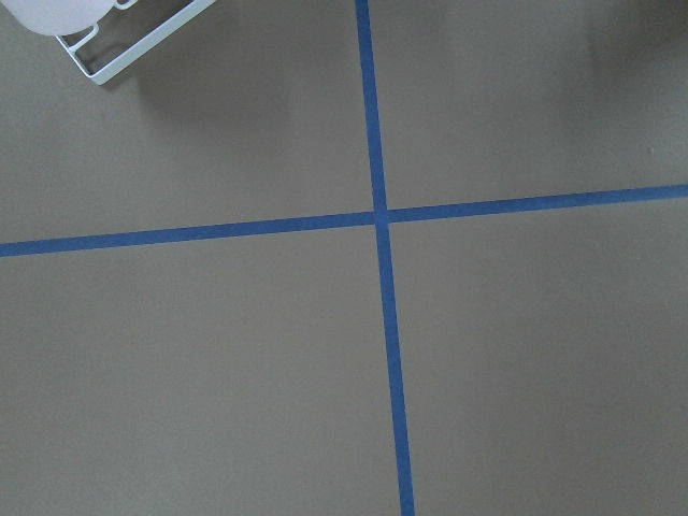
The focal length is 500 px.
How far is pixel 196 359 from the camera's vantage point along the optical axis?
0.374 meters

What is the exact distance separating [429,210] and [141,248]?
0.719 ft

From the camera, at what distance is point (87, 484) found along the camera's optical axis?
14.63 inches

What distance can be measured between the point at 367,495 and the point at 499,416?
4.46 inches

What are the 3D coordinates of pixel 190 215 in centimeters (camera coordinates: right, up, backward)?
(-11.6, 3.4, -37.9)

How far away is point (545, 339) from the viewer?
370mm

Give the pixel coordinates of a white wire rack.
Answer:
(108,59)

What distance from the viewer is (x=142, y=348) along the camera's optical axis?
0.375 m

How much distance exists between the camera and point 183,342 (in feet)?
1.229

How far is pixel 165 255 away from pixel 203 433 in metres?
0.136

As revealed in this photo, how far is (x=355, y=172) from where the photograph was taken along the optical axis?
0.378 m

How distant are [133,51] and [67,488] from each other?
1.087ft

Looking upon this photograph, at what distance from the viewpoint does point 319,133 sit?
380 mm

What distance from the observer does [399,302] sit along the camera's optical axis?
37.4 cm

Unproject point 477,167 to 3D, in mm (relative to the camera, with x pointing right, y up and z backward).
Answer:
(100, 71, -377)
